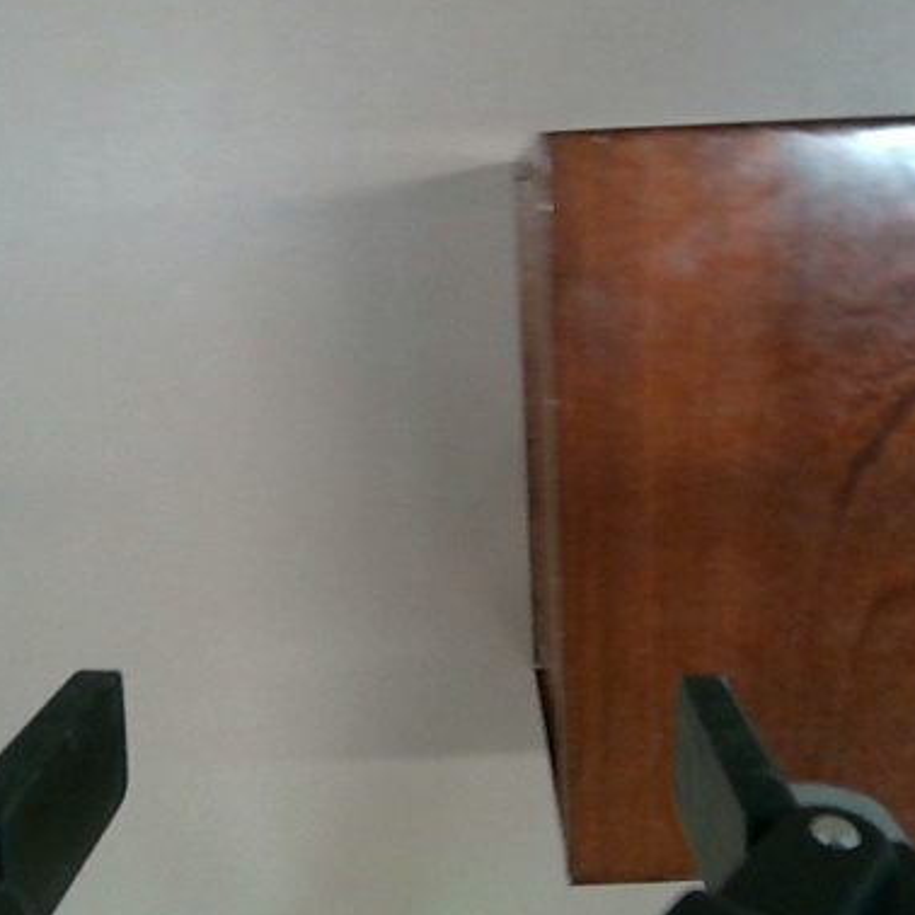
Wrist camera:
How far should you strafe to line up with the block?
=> Right by 17.2 centimeters.
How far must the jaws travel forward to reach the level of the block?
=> 23.8 centimeters.
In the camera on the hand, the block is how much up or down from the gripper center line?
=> Up by 4.7 centimeters.
